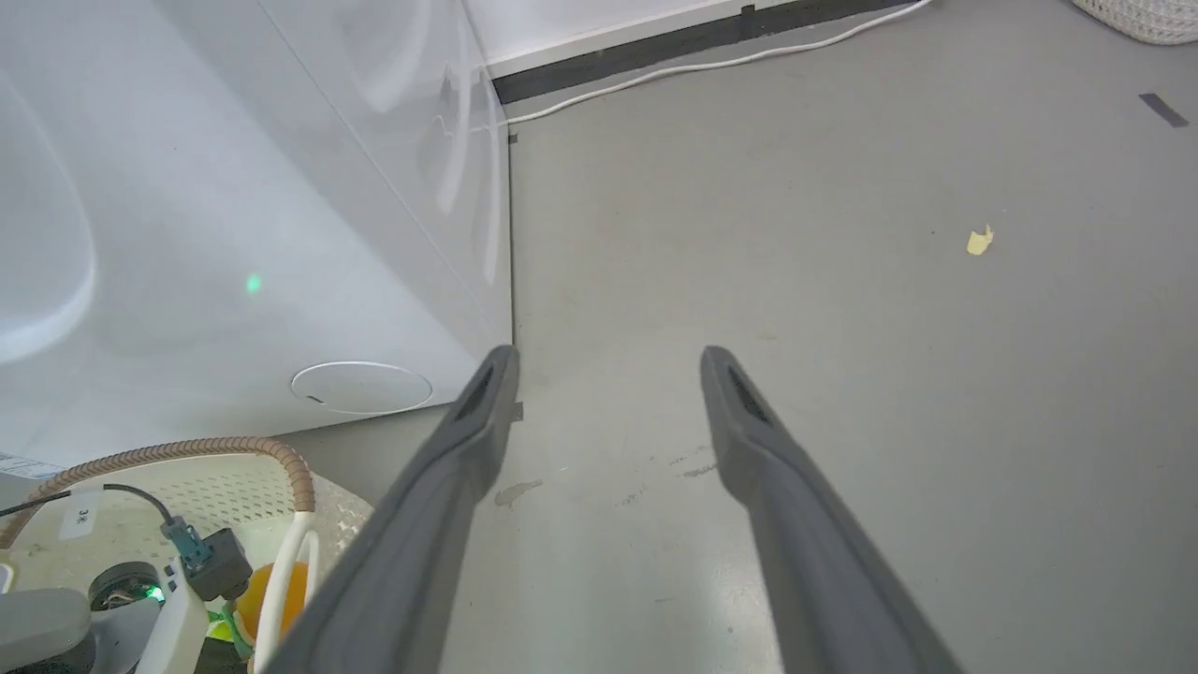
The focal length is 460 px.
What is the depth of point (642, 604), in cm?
36.7
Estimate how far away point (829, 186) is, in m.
0.54
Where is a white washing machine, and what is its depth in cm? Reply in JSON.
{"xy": [234, 233], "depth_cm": 24.4}
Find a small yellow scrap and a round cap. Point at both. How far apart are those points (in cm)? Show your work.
Small yellow scrap: at (980, 241), depth ≈ 46.5 cm
Round cap: at (360, 387), depth ≈ 40.5 cm
Gap in the image plane ≈ 62.6 cm
Depth gap = 46.5 − 40.5 = 6.0 cm
Distance = √(gap in the image plane² + depth gap²) = √(62.6² + 6.0²) = 62.9 cm
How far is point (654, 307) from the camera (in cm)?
51.0
